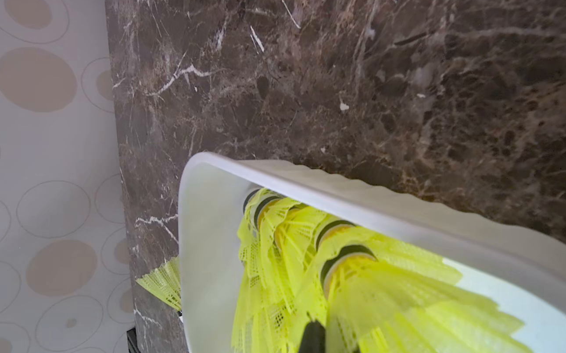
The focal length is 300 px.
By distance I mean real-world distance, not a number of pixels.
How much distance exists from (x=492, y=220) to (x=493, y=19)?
80mm

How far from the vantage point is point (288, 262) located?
0.16 meters

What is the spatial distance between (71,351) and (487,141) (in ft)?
2.78

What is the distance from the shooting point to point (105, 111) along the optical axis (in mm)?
667

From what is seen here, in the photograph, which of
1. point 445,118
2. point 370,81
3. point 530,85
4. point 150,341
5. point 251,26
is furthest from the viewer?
point 150,341

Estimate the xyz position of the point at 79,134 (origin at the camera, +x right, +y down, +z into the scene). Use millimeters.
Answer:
(-391, -78, 648)

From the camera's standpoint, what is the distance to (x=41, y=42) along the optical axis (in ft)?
1.96

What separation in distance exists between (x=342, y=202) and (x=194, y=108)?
0.908 feet

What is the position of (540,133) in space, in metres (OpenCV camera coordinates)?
(0.101, -0.016, 0.101)

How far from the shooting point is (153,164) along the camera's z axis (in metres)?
0.47

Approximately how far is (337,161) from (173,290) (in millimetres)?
265

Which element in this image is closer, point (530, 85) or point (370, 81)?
point (530, 85)

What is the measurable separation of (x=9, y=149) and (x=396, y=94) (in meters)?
0.69

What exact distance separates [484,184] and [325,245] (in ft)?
0.25

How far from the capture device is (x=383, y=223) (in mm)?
88

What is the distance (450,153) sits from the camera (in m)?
0.13

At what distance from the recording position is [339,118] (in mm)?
180

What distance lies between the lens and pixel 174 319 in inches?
18.93

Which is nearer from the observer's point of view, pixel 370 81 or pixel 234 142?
pixel 370 81

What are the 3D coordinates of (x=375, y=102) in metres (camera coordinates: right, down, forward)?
(0.053, -0.039, 0.158)

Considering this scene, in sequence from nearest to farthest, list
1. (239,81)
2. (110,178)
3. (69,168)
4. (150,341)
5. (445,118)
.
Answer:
1. (445,118)
2. (239,81)
3. (150,341)
4. (69,168)
5. (110,178)

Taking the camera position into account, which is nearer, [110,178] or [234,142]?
[234,142]

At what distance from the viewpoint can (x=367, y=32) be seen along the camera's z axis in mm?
157
